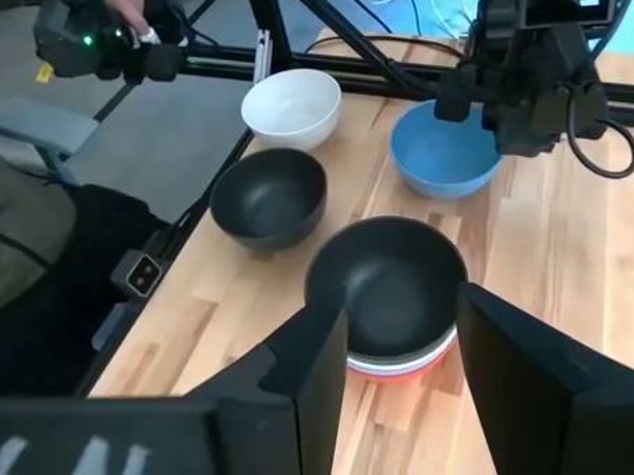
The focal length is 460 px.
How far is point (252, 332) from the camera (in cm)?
54.6
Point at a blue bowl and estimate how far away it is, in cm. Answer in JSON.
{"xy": [445, 155], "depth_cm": 64.4}
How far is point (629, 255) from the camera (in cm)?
55.4
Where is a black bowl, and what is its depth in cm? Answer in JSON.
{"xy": [268, 195], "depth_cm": 62.9}
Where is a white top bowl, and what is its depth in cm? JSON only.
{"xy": [293, 103], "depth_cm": 73.3}
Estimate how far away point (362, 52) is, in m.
0.725
